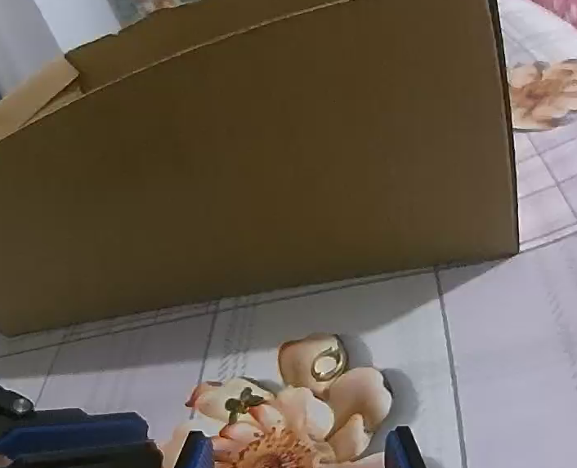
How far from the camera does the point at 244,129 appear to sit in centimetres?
16.8

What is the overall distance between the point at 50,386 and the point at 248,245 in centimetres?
13.0

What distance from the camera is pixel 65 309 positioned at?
0.820 ft

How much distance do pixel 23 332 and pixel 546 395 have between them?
0.917 feet

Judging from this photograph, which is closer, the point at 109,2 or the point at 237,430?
the point at 237,430

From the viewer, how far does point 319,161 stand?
0.173 metres

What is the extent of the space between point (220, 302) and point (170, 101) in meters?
0.101

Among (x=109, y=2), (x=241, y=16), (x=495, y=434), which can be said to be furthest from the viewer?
(x=109, y=2)

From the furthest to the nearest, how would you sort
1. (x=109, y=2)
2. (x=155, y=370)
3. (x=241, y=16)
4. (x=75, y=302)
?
(x=109, y=2) > (x=241, y=16) > (x=75, y=302) > (x=155, y=370)

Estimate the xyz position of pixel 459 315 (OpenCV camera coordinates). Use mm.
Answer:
(63, 29, 175)

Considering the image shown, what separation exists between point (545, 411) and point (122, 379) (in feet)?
0.577

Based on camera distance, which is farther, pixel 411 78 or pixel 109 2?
pixel 109 2

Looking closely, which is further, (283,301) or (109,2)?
(109,2)

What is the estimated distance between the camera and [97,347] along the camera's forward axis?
0.782 ft

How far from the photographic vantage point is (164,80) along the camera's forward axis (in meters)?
0.158

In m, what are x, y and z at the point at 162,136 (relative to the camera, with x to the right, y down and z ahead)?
(-0.044, -0.035, 0.173)

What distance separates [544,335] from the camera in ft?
0.502

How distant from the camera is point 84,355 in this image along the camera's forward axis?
0.775 ft

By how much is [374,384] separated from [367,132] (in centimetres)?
8.6

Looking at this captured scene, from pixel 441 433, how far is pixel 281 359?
71 millimetres

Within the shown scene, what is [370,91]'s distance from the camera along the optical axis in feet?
0.504

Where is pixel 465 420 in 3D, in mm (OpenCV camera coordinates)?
(56, 57, 142)

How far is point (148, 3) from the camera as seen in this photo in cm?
189.9
